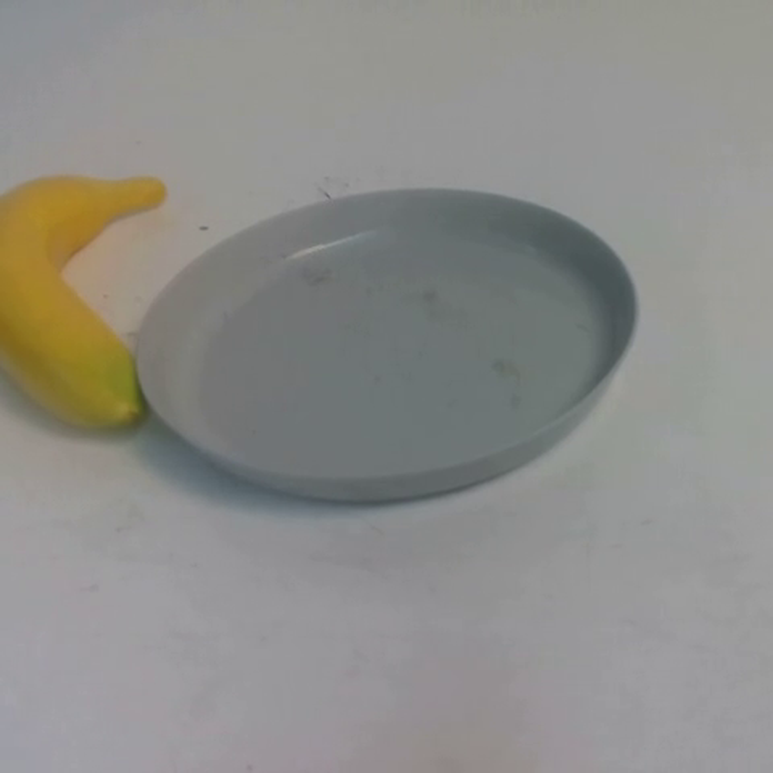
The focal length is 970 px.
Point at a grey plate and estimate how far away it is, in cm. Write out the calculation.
Pixel: (387, 347)
Endpoints: (142, 387), (636, 304)
Size in the image = √((636 - 142)² + (387 - 304)²) = 501 px
Actual size ≈ 19.3 cm
Depth = focal length · actual size / size in the image = 970 · 19.3 / 501 = 37.4 cm
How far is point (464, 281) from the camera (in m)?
0.431
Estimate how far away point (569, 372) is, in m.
0.378
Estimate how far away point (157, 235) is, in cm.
47.5
